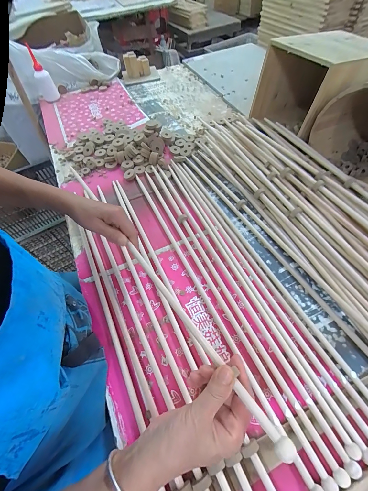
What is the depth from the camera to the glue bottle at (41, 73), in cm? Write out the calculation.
Edge pixels: (25, 44), (56, 101)
True size across the line of sight: about 26.1 cm
Size in pixels = sqrt((56 - 25)^2 + (101 - 44)^2) = 65 px
Focal length: about 220 px
Depth = focal length * true size / size in pixels = 220 * 26.1 / 65 = 88.3 cm
